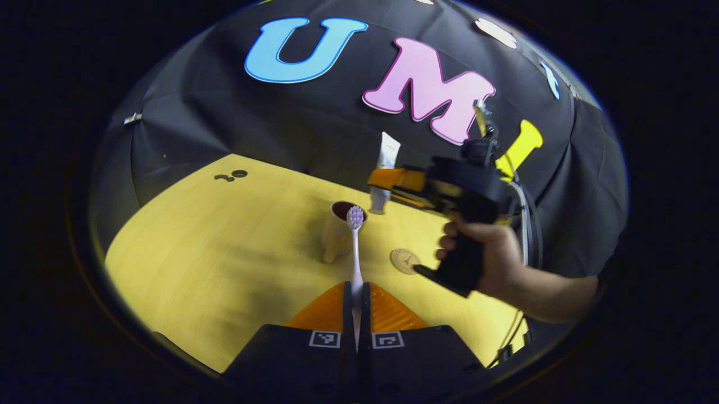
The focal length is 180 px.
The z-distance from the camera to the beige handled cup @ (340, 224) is 29 centimeters.
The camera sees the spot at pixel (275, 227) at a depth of 36 centimeters.
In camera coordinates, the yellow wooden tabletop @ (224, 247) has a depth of 26 centimeters.
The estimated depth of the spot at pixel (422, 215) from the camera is 65 centimeters.
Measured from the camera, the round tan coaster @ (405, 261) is 40 centimeters away.
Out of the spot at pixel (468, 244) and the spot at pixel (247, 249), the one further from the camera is the spot at pixel (247, 249).
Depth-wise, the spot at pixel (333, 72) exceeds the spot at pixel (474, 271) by 20 centimeters.
